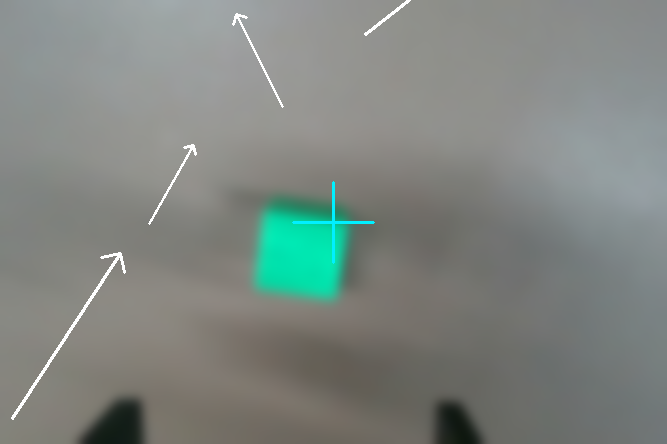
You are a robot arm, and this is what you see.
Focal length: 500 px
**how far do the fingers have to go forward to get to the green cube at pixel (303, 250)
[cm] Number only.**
3.5

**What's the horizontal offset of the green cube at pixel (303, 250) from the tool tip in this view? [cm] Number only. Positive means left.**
-0.4

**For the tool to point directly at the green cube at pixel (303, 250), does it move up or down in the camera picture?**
up

